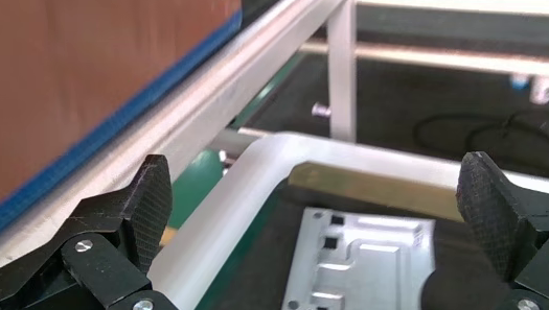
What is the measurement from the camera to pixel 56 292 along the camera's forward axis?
0.099 m

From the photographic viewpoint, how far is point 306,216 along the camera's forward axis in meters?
0.434

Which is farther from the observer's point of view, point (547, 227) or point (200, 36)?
point (200, 36)

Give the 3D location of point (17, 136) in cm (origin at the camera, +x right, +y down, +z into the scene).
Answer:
(-8.5, -0.6, 15.3)

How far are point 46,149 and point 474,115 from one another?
1303 millimetres

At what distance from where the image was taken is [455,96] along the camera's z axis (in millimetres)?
1373

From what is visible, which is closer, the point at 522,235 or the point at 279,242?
the point at 522,235

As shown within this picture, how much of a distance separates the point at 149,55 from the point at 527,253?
0.173m

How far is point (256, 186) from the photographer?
493mm

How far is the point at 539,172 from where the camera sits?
1.077 meters

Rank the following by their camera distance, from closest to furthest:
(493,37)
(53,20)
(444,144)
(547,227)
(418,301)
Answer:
(547,227), (53,20), (418,301), (493,37), (444,144)

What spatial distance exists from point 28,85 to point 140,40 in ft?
0.205

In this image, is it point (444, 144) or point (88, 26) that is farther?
point (444, 144)

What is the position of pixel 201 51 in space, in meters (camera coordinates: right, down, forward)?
(-0.042, -0.059, 0.260)

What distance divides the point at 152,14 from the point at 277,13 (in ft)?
0.548

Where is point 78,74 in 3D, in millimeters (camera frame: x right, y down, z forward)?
(-73, -30, 171)

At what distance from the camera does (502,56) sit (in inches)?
32.29

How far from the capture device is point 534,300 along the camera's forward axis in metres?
0.084

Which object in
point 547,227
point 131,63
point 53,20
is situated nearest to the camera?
point 547,227

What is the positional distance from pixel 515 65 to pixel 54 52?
0.853 m

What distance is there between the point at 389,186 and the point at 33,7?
0.383m

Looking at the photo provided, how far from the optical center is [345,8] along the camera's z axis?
550 mm

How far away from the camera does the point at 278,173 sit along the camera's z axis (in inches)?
20.04
